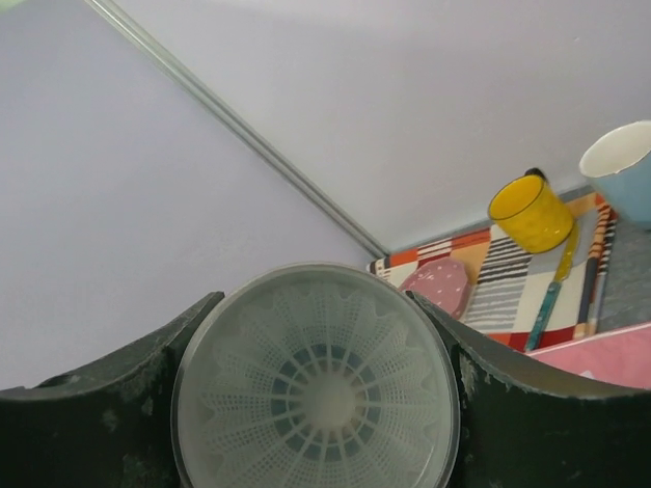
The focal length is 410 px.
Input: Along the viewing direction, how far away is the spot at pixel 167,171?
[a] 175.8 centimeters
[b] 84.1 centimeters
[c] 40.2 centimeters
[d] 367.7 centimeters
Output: b
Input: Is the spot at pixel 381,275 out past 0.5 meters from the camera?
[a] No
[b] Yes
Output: b
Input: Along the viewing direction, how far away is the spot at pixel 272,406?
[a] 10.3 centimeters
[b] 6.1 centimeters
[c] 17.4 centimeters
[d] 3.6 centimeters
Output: a
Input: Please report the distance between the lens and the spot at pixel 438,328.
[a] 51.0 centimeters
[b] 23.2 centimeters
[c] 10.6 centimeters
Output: c
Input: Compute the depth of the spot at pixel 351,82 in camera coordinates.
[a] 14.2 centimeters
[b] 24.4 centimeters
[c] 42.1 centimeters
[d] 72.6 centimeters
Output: d
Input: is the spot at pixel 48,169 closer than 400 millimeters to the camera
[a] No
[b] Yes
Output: a
